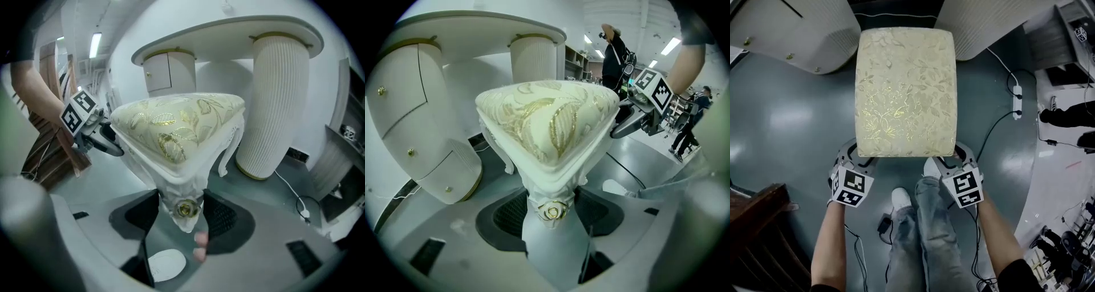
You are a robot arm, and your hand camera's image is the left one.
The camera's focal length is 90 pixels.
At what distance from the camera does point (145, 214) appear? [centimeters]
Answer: 6cm
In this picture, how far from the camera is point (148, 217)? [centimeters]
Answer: 7cm
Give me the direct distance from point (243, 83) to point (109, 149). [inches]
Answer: 25in
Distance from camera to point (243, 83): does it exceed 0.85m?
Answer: no
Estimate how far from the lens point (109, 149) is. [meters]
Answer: 0.18m
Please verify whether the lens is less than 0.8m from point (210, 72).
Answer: yes
